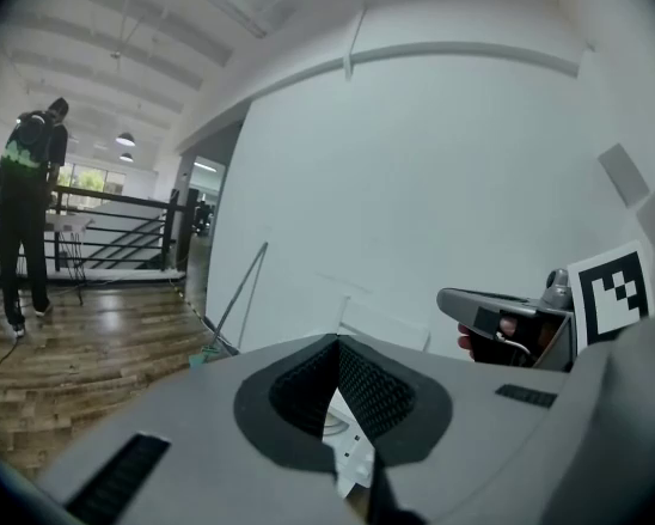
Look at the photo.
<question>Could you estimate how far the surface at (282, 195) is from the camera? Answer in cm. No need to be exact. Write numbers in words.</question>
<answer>ninety-four centimetres</answer>
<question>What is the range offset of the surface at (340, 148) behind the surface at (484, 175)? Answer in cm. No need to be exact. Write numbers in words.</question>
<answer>twenty-nine centimetres</answer>
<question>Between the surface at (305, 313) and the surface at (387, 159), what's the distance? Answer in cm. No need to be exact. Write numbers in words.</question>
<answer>seventy-eight centimetres</answer>
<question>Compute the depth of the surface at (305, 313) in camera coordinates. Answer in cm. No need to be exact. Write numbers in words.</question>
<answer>eighty-five centimetres</answer>
